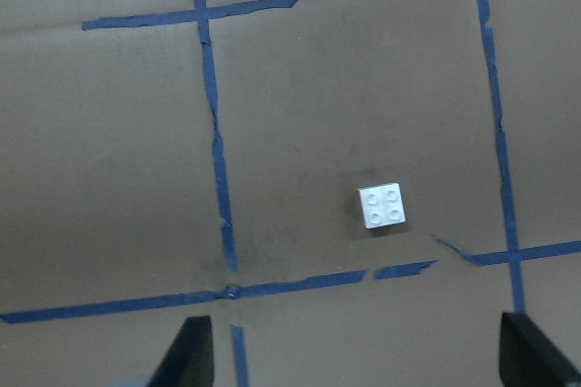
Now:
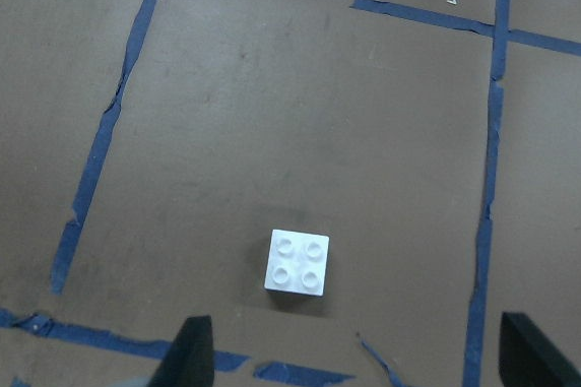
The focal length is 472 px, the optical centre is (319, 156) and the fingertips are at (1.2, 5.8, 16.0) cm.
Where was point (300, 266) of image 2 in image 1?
[385, 208]
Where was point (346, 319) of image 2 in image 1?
[422, 228]
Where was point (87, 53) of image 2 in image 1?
[181, 107]
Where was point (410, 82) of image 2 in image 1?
[421, 47]
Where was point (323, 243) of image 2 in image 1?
[395, 188]
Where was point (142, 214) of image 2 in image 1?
[267, 205]
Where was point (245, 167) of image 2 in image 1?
[323, 151]
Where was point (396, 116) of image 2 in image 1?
[417, 77]
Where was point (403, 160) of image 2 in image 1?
[431, 109]
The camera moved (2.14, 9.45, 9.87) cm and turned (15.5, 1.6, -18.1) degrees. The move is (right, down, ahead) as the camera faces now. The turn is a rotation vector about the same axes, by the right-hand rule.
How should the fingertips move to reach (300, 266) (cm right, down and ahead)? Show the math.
In image 1: (385, 208)
Lens distortion: small
Without the rotation = (385, 208) rotated by (-15.5, -1.6, 18.1) degrees = (334, 360)
Shift in y = 360 − 266 = 94 px
Pixels from centre = 360 − 156 = 204 px
Depth = (focal length × move down − pixels from centre × move ahead) ÷ shift = (472 × 9.45 − 204 × 9.87) ÷ 94 = (4460.4 − 2013.48) ÷ 94 = 2446.92 ÷ 94 = 26.0 cm
Right of the camera = (x − centre x) × depth ÷ focal length = (300 − 319) × 26.0 ÷ 472 = -1.0 cm
Down from the camera = (y − centre y) × depth ÷ focal length = (266 − 156) × 26.0 ÷ 472 = 6.1 cm
From the fingertips = (right, down, depth) − fingertips = (-1.0, 6.1, 26.0) − (1.2, 5.8, 16.0) = (-2.2, 0.3, 10.0) cm
Would closing now pinch that exact spot? no
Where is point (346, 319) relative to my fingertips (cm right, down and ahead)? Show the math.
In image 1: (422, 228)
Lens distortion: small
Without the rotation = (422, 228) rotated by (-15.5, -1.6, 18.1) degrees = (366, 395)
Shift in y = 395 − 319 = 76 px
Pixels from centre = 395 − 156 = 239 px
Depth = (focal length × move down − pixels from centre × move ahead) ÷ shift = (472 × 9.45 − 239 × 9.87) ÷ 76 = (4460.4 − 2358.93) ÷ 76 = 2101.47 ÷ 76 = 27.7 cm
Right of the camera = (x − centre x) × depth ÷ focal length = (346 − 319) × 27.7 ÷ 472 = 1.6 cm
Down from the camera = (y − centre y) × depth ÷ focal length = (319 − 156) × 27.7 ÷ 472 = 9.6 cm
From the fingertips = (right, down, depth) − fingertips = (1.6, 9.6, 27.7) − (1.2, 5.8, 16.0) = (0.4, 3.8, 11.7) cm
Would closing now pinch that exact spot? no
